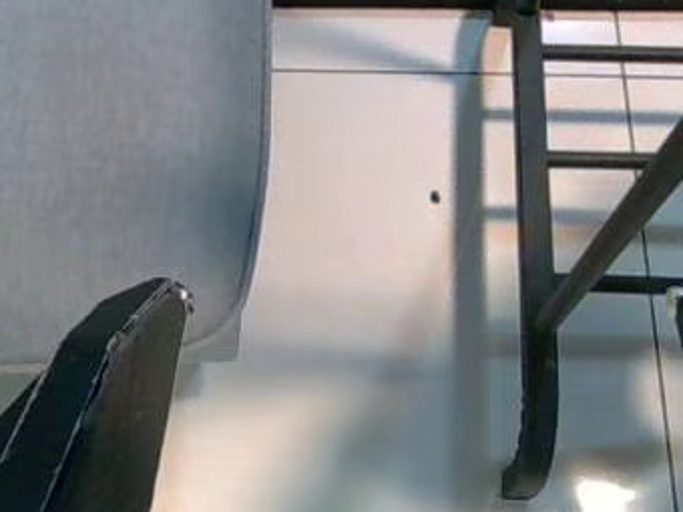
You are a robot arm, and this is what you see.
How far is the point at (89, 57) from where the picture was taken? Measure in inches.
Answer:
Around 17.1 in
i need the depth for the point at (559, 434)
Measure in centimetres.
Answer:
Around 70.0 cm
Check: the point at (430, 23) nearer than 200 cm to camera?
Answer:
Yes
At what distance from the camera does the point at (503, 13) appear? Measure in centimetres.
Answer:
Around 86.2 cm
